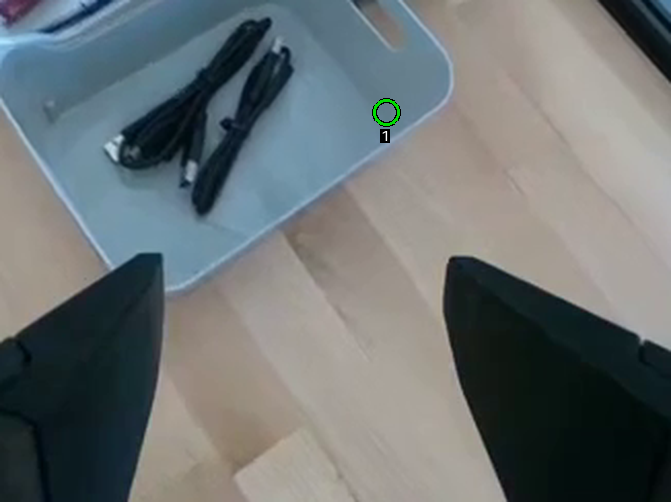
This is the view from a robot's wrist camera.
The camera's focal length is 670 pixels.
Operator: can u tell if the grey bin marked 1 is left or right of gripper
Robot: right
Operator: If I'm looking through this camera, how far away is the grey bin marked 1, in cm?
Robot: 39.7 cm
